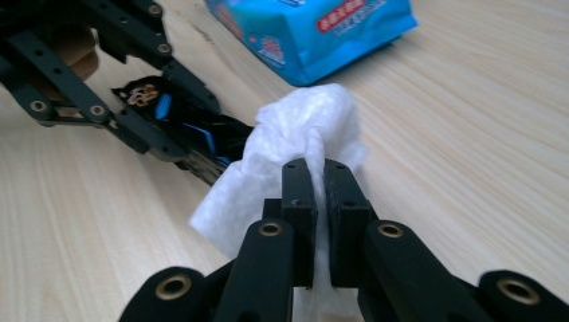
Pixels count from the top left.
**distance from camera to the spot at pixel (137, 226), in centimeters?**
Around 18.8 cm.

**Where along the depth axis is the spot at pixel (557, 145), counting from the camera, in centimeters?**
About 18.6 cm from the camera.

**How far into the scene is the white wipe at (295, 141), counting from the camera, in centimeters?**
Around 10.0 cm.

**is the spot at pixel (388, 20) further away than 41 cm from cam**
no

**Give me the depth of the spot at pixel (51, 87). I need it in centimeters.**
Close to 14.1 cm.

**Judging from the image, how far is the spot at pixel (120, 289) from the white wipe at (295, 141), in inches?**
Around 5.6 in, point to point.

